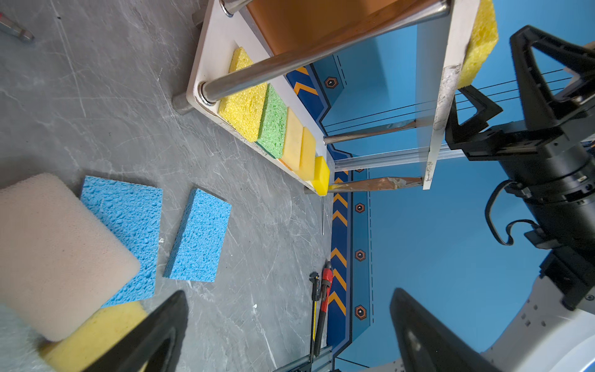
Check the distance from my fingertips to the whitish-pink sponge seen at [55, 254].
About 7.9 in.

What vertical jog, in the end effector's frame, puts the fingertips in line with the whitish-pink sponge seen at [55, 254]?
Down 1.4 in.

